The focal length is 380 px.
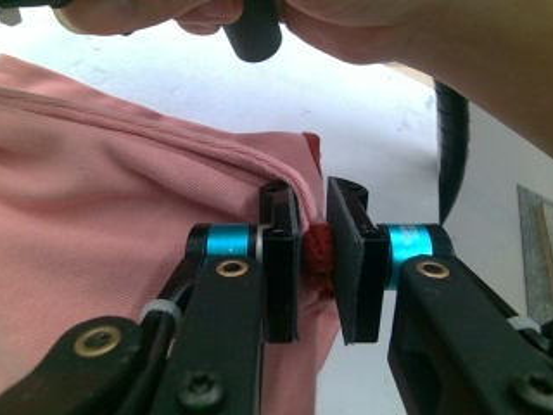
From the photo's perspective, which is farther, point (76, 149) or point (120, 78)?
point (120, 78)

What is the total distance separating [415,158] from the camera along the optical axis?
25.9 centimetres

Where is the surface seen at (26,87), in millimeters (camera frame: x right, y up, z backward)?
(-118, 57, -175)

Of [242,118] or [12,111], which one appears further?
[242,118]

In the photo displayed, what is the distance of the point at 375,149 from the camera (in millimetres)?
251

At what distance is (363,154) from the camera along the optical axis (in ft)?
0.803

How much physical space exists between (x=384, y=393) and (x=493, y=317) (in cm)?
12.2

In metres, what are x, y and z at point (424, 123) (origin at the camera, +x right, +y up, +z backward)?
(0.113, 0.064, -0.287)

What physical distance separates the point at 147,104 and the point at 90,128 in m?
0.060

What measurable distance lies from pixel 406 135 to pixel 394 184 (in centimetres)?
5.3

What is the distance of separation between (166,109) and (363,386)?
0.579 ft

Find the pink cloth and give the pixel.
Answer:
(64, 260)

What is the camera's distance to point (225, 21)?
0.139 meters

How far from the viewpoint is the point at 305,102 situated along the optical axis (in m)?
0.257

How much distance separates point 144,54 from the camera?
23.7cm

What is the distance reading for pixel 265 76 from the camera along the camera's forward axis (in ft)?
0.852

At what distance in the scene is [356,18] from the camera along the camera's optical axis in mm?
122

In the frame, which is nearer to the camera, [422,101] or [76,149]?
[76,149]
